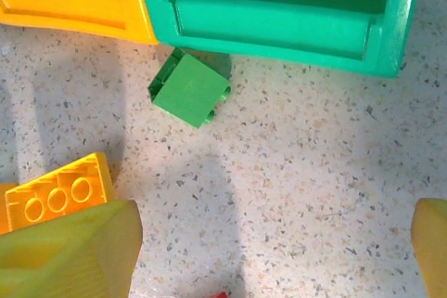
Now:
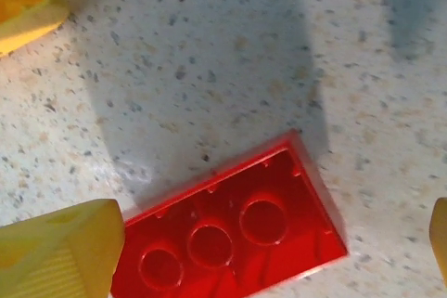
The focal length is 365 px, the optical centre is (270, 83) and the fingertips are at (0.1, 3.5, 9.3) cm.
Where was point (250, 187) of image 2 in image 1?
out of view
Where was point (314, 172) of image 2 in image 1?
out of view
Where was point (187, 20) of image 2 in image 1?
[177, 217]
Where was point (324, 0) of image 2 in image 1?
[247, 215]
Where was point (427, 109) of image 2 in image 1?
[302, 288]
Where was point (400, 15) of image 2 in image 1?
[287, 228]
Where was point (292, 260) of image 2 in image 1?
out of view
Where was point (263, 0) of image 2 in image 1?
[216, 211]
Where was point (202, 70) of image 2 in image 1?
[181, 247]
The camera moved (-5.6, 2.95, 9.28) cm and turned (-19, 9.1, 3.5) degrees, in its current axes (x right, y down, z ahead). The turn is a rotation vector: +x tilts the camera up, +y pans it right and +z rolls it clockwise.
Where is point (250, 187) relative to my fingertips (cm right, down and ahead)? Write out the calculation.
Match in image 1: out of view, so can't triangulate
Estimated depth ≈ 9.7 cm
Right of the camera = (x − centre x) × depth ÷ focal length = (250 − 270) × 9.7 ÷ 365 = -0.5 cm
Down from the camera = (y − centre y) × depth ÷ focal length = (187 − 83) × 9.7 ÷ 365 = 2.8 cm
Offset = (right, down, depth) − fingertips = (-0.5, 2.8, 9.7) − (0.1, 3.5, 9.3) = (-0.6, -0.7, 0.4) cm
Between the fingers? maybe
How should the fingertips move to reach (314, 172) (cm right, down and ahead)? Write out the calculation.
Match in image 1: out of view, so can't triangulate
Estimated depth ≈ 10.4 cm
Right of the camera = (x − centre x) × depth ÷ focal length = (314 − 270) × 10.4 ÷ 365 = 1.3 cm
Down from the camera = (y − centre y) × depth ÷ focal length = (172 − 83) × 10.4 ÷ 365 = 2.5 cm
Offset = (right, down, depth) − fingertips = (1.3, 2.5, 10.4) − (0.1, 3.5, 9.3) = (1.2, -1.0, 1.1) cm
Between the fingers? maybe
